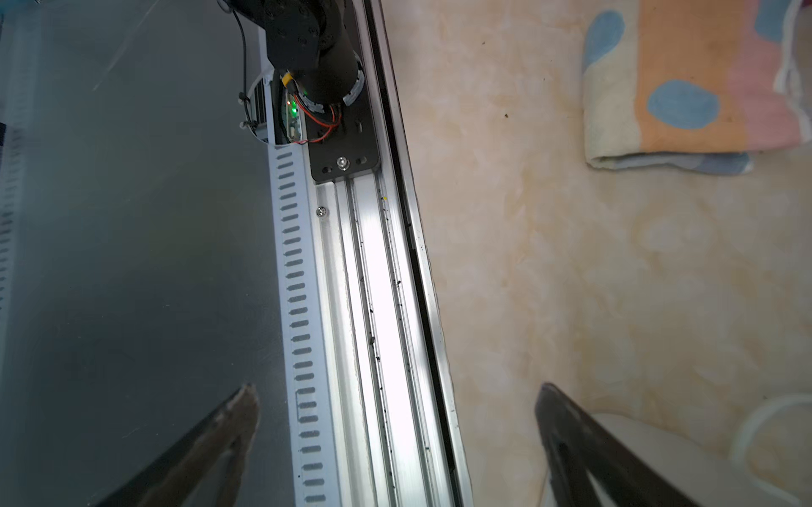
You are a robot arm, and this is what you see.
wrist camera vertical offset from the tool axis to the cloth located at (692, 80)
(in cm) Format: JSON Use signs: + is up. -> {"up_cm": 9.5}
Is the cloth located at (692, 80) on the left or right of the gripper as seen in the photo? Format: JSON -> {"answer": "right"}
Distance the end effector must still advance to draw even with the cloth located at (692, 80) in cm? Format: JSON -> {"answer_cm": 17.8}
